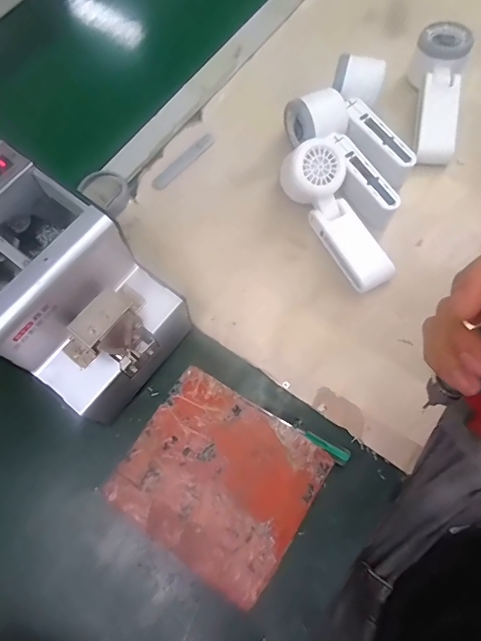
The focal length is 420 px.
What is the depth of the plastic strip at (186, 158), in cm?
49.0
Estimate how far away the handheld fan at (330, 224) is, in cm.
42.6
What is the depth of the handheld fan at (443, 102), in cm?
48.8
